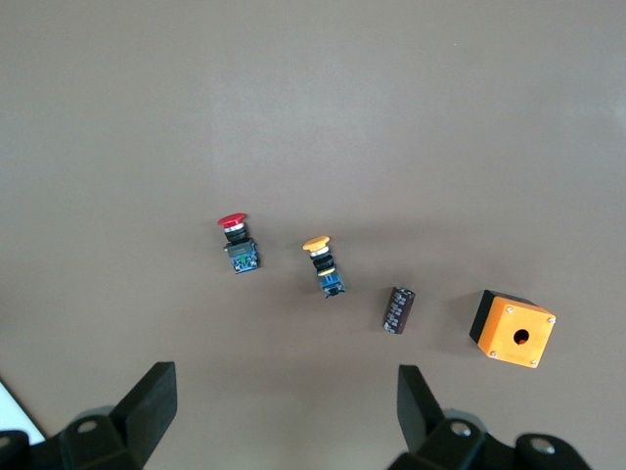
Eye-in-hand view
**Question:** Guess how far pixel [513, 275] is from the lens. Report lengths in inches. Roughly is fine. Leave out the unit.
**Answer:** 21

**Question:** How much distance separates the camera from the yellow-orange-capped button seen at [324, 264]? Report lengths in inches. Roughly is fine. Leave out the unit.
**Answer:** 20

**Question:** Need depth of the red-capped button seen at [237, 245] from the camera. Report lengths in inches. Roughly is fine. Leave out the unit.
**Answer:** 20

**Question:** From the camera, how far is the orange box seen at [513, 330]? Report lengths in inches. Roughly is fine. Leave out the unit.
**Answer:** 19

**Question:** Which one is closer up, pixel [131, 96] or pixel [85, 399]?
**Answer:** pixel [131, 96]

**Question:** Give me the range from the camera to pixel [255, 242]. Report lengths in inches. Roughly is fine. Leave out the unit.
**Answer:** 21

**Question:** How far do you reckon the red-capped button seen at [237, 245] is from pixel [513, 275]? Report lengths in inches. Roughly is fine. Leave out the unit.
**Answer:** 16

